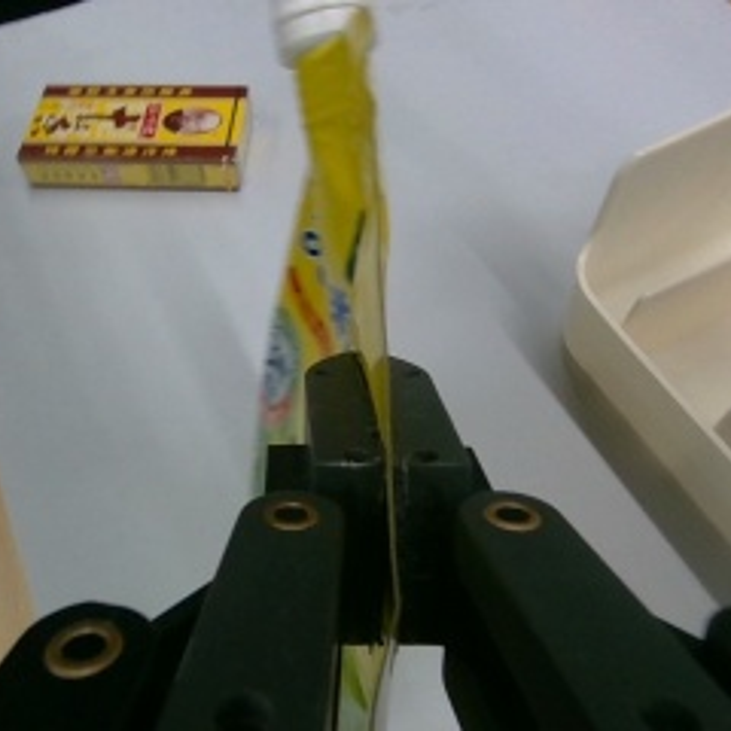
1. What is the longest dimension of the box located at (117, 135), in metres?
~0.121 m
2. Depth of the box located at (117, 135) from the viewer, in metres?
~0.356 m
